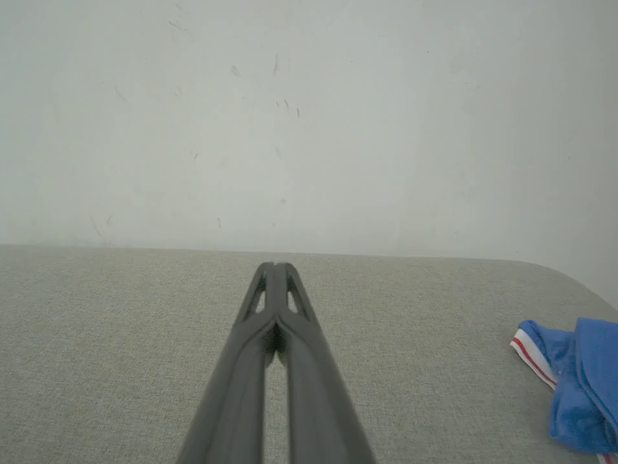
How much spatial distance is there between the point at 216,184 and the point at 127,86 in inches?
8.34

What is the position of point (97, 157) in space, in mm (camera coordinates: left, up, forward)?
(390, 139, 561)

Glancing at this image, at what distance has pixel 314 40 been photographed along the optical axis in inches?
19.17

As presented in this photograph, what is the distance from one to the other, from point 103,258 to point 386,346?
0.407 metres

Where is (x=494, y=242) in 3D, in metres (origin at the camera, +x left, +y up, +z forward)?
(-0.333, -0.020, 0.599)

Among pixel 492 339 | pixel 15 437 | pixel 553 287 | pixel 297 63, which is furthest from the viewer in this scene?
pixel 297 63

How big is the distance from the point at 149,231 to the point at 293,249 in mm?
292

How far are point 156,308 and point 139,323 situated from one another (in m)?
0.028

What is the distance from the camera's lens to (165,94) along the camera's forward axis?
1.701 feet

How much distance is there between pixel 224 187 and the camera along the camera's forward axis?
576 millimetres

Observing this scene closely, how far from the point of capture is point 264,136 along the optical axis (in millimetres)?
541

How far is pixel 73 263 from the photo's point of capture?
42.0cm

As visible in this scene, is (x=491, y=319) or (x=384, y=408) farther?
(x=491, y=319)

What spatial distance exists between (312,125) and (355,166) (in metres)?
0.099

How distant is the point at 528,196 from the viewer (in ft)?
1.857

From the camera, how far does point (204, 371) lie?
240mm

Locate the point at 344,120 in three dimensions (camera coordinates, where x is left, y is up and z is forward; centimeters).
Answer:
(-5.5, 17.7, 52.8)

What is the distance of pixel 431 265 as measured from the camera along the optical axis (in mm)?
450

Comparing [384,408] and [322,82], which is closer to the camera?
[384,408]

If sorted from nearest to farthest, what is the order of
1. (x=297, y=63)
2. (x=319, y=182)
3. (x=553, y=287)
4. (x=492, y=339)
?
(x=492, y=339) < (x=553, y=287) < (x=297, y=63) < (x=319, y=182)

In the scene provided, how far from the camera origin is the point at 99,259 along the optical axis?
435 millimetres

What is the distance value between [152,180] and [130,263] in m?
0.211

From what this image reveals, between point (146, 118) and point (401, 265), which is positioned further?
point (146, 118)
